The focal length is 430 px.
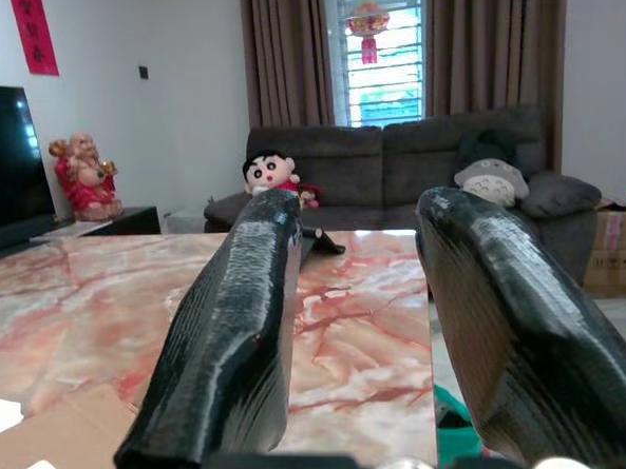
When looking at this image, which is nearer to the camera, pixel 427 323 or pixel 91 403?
pixel 91 403

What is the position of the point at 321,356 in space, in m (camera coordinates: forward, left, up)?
(0.420, -0.007, -0.119)

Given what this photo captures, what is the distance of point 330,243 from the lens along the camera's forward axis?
2.281 feet

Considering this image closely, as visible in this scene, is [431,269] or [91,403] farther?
[91,403]

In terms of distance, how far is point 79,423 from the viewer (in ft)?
0.98

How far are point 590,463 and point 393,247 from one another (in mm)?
681

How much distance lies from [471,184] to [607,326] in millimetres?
2036

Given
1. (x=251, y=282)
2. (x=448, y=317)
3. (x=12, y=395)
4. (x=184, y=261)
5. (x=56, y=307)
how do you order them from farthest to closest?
(x=184, y=261), (x=56, y=307), (x=12, y=395), (x=448, y=317), (x=251, y=282)

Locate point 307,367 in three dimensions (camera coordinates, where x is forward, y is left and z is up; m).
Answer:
(0.403, 0.006, -0.124)

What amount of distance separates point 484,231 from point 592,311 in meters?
0.02

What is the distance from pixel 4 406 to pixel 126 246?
0.55 metres

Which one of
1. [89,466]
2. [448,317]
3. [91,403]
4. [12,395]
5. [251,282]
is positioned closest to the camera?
[251,282]

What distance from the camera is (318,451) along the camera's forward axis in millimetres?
303

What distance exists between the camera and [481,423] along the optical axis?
0.254ft

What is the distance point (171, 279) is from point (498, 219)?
2.141 feet

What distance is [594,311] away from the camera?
0.212 ft

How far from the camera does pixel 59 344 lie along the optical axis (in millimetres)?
488

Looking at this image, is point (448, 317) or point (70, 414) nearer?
point (448, 317)

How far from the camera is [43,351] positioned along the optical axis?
474 mm

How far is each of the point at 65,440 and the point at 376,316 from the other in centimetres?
31.9

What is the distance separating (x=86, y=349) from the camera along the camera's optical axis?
0.47 metres

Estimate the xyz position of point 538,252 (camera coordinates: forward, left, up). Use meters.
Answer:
(0.066, -0.034, -0.003)

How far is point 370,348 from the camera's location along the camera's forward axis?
1.408ft
